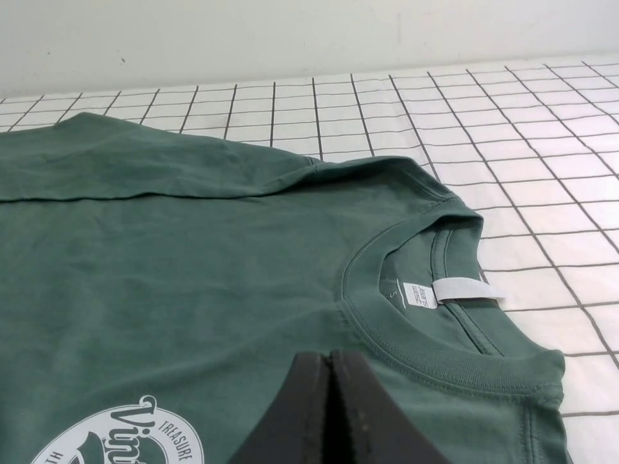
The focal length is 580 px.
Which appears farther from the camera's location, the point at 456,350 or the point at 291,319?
the point at 291,319

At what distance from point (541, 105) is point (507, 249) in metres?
0.27

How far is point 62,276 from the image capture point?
407 millimetres

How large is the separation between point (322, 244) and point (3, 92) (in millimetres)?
545

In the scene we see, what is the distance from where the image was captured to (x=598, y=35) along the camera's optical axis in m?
0.72

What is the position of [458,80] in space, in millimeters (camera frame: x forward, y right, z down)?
(687, 174, -176)

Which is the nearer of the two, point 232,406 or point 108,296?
point 232,406

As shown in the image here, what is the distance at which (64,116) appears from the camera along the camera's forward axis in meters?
0.67

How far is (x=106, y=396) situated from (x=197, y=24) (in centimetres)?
52.1

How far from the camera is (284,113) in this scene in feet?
2.10

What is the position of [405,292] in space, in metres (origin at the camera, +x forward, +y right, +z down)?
(0.361, 0.060, 0.038)

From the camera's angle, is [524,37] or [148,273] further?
[524,37]

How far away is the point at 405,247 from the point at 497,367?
123 millimetres

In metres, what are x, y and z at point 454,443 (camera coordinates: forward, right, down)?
(0.273, 0.068, 0.099)

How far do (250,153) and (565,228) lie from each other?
26.8 centimetres

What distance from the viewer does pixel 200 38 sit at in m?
0.72

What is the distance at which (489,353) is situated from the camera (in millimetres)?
316

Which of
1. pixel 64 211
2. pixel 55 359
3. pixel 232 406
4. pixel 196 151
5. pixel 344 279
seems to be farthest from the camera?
pixel 196 151

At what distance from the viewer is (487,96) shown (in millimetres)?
640

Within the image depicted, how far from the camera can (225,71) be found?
741mm

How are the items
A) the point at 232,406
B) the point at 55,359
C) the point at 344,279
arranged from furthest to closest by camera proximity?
the point at 344,279, the point at 55,359, the point at 232,406

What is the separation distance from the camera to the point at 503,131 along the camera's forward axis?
1.841ft

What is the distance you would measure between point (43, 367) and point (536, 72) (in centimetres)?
61.2
